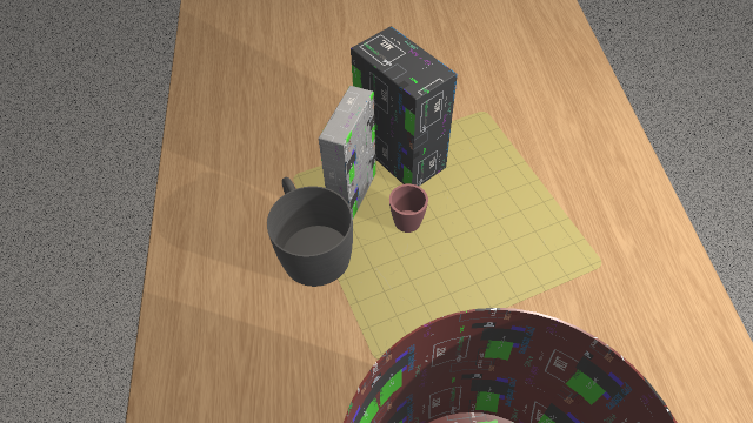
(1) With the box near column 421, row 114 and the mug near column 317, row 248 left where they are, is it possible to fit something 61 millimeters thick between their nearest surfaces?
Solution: yes
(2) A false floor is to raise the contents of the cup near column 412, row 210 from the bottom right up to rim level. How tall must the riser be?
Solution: around 42 millimeters
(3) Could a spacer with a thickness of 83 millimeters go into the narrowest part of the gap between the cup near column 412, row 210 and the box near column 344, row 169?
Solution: no
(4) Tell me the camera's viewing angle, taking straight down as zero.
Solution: around 36 deg
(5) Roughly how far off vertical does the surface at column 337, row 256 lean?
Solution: around 2 deg
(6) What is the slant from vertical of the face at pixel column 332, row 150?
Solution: around 0 deg
